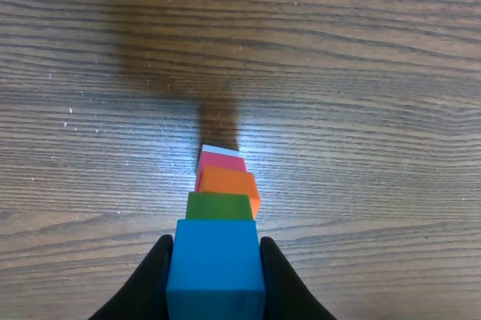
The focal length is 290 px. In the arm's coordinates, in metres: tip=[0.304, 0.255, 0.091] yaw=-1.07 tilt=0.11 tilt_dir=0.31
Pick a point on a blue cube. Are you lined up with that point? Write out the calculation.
Blue cube: pixel (216, 284)
Where the gripper would land: (215, 252)
Error right in the picture: about -0.001 m
Error up in the picture: about 0.007 m, ignoring height (the point only appears below the landing spot because of the viewpoint)
Picture right, in the arm's axes = (cos(yaw), sin(yaw)) = (cos(-1.07), sin(-1.07)) = (0.480, -0.877)
Picture up, in the arm's axes = (-sin(yaw), cos(yaw)) = (0.877, 0.480)
Move = error right * picture right + error up * picture up = -0.001 * (0.480, -0.877) + 0.007 * (0.877, 0.480) = (0.006, 0.004) m
Goal = tip + move = (0.304, 0.255) + (0.006, 0.004) = (0.310, 0.259) m
Length of the move = sqrt(0.006^2 + 0.004^2) = 0.007 m
Lined up (within 0.02 m)? 0.007 < 0.02, so yes
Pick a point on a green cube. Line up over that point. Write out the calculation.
Green cube: pixel (210, 205)
Where the gripper would land: (215, 252)
Error right in the picture: about -0.002 m
Error up in the picture: about 0.009 m
Picture right, in the arm's axes = (cos(yaw), sin(yaw)) = (cos(-1.07), sin(-1.07)) = (0.480, -0.877)
Picture up, in the arm's axes = (-sin(yaw), cos(yaw)) = (0.877, 0.480)
Move = error right * picture right + error up * picture up = -0.002 * (0.480, -0.877) + 0.009 * (0.877, 0.480) = (0.007, 0.006) m
Goal = tip + move = (0.304, 0.255) + (0.007, 0.006) = (0.311, 0.261) m
Length of the move = sqrt(0.007^2 + 0.006^2) = 0.009 m
Lined up already (within 0.02 m)? 0.009 < 0.02, so yes
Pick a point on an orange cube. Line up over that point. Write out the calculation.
Orange cube: pixel (224, 180)
Where the gripper would land: (215, 252)
Error right in the picture: about 0.004 m
Error up in the picture: about 0.006 m
Picture right, in the arm's axes = (cos(yaw), sin(yaw)) = (cos(-1.07), sin(-1.07)) = (0.480, -0.877)
Picture up, in the arm's axes = (-sin(yaw), cos(yaw)) = (0.877, 0.480)
Move = error right * picture right + error up * picture up = 0.004 * (0.480, -0.877) + 0.006 * (0.877, 0.480) = (0.007, -0.001) m
Goal = tip + move = (0.304, 0.255) + (0.007, -0.001) = (0.311, 0.254) m
Length of the move = sqrt(0.007^2 + (-0.001)^2) = 0.007 m
Lined up already (within 0.02 m)? 0.007 < 0.02, so yes
